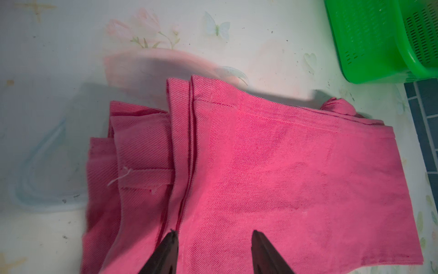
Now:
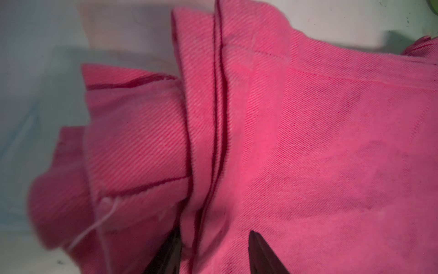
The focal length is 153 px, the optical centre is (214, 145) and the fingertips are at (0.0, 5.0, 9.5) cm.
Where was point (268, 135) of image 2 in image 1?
[225, 152]
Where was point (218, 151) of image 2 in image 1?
[191, 157]
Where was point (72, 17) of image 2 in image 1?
[98, 65]
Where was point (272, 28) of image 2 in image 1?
[223, 91]
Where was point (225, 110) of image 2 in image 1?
[195, 133]
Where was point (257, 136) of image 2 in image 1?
[218, 152]
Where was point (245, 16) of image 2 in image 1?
[206, 86]
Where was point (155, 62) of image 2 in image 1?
[151, 98]
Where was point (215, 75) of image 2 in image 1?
[189, 114]
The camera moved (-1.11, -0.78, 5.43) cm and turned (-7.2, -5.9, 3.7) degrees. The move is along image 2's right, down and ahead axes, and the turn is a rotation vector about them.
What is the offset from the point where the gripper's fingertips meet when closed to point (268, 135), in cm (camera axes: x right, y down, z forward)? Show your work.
Same point in image 1: (225, 152)
Lens distortion: small
With the camera's turn undone = (225, 152) rotated by (7.2, 5.9, -3.7) degrees = (241, 131)
Parallax in x = 241 - 268 = -27 px
Pixels from centre = 241 - 214 = 27 px
Depth = (focal length * move right - pixels from centre * move ahead) / parallax = (153 * (-1.11) - 27 * 5.43) / (-27) = (-169.83 - 146.61) / (-27) = -316.44 / (-27) = 11.7 cm
Right of the camera = (x - centre x) * depth / focal length = (268 - 214) * 11.7 / 153 = 4.1 cm
Down from the camera = (y - centre y) * depth / focal length = (135 - 145) * 11.7 / 153 = -0.8 cm
From the fingertips = (right, down, depth) - fingertips = (4.1, -0.8, 11.7) - (0.0, 5.0, 9.5) = (4.1, -5.8, 2.2) cm
Would the fingertips close on that exact spot? no
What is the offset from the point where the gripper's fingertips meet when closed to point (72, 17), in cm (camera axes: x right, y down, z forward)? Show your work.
Same point in image 1: (98, 65)
Lens distortion: small
With the camera's turn undone = (98, 65) rotated by (7.2, 5.9, -3.7) degrees = (109, 53)
Parallax in x = 109 - 72 = 37 px
Pixels from centre = 109 - 214 = -105 px
Depth = (focal length * move right - pixels from centre * move ahead) / parallax = (153 * (-1.11) - (-105) * 5.43) / 37 = (-169.83 - (-570.15)) / 37 = 400.32 / 37 = 10.8 cm
Right of the camera: about -9.9 cm
Down from the camera: about -8.5 cm
From the fingertips = (right, down, depth) - fingertips = (-9.9, -8.5, 10.8) - (0.0, 5.0, 9.5) = (-9.9, -13.5, 1.3) cm
Would the fingertips close on that exact spot? no
